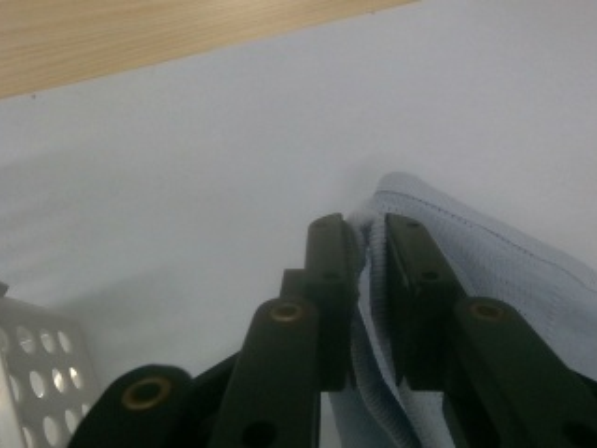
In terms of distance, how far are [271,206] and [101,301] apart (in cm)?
9.2

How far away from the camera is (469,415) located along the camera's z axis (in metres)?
0.063

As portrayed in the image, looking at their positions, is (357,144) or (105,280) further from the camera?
(357,144)

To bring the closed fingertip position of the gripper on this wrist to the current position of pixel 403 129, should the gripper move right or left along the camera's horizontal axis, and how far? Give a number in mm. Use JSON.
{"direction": "right", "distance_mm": 46}

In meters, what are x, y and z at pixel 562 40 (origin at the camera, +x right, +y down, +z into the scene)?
(0.186, -0.130, 0.271)

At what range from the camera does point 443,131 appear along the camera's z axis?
0.788 feet

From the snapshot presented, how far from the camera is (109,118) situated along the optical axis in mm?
219

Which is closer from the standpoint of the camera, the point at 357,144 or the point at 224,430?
the point at 224,430

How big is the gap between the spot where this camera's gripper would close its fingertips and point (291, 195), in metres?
0.110

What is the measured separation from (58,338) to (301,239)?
0.113 metres

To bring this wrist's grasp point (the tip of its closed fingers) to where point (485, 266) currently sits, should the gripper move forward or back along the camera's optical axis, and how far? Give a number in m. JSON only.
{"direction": "forward", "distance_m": 0.075}

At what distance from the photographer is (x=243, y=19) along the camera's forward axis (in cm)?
26.4

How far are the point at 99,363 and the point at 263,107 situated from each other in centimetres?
15.3

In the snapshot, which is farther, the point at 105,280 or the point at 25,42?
the point at 25,42

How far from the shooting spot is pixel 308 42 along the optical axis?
246mm

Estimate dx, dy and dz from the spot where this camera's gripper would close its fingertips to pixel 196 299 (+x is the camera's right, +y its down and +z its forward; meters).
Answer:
(-0.066, 0.029, 0.086)

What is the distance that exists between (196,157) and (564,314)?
0.655ft

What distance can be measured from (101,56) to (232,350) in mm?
184

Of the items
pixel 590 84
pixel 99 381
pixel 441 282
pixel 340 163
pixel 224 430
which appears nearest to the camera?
pixel 224 430

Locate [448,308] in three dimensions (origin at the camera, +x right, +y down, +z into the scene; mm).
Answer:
(29, 16, 75)

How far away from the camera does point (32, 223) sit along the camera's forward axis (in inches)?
7.88

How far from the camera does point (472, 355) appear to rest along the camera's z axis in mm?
61

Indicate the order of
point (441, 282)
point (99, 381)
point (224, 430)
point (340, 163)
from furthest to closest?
point (340, 163) > point (99, 381) > point (441, 282) > point (224, 430)

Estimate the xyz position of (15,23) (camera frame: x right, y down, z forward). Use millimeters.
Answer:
(-164, -117, 246)

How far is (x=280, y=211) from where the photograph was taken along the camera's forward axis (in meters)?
0.215

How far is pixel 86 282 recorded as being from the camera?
0.196 metres

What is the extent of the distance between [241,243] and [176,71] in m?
0.105
